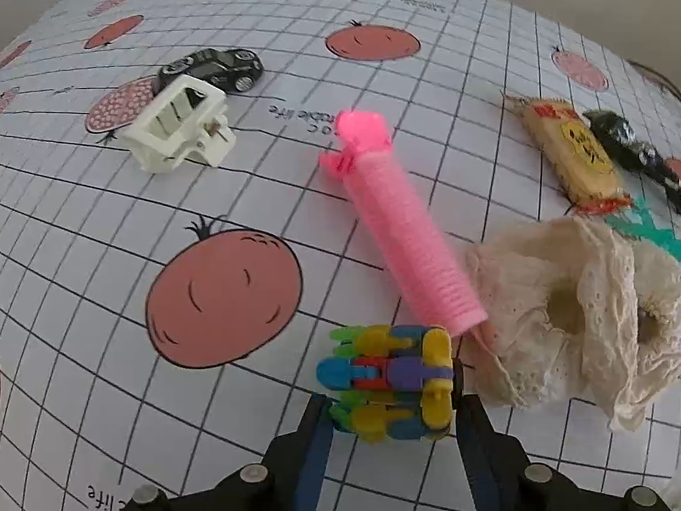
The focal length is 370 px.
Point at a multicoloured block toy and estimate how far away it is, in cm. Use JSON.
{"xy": [394, 379], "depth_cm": 10.2}
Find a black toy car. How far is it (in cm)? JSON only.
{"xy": [231, 70], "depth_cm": 17.0}
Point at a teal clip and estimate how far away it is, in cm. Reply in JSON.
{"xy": [643, 230], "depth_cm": 18.2}
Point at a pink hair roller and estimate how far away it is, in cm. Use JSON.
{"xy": [437, 289], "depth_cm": 12.7}
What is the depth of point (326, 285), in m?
0.153
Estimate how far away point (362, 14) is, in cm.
24.0
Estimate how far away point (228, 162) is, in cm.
16.7
